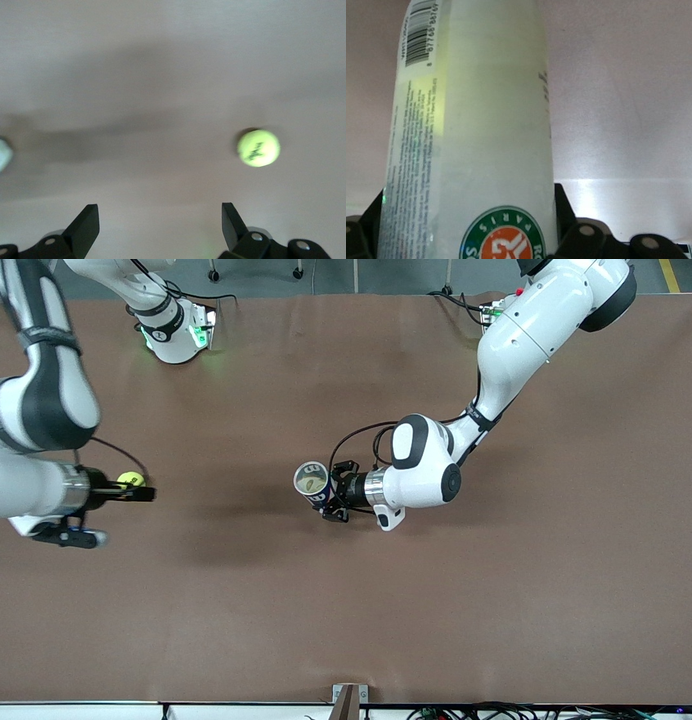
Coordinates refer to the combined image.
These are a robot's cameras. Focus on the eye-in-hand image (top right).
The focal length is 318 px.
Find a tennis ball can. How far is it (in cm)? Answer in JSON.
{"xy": [471, 157], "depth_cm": 11.0}
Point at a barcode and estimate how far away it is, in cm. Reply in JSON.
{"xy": [424, 30], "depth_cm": 13.1}
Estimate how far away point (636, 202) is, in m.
0.628
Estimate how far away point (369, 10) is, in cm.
21.0
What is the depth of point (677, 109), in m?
0.306
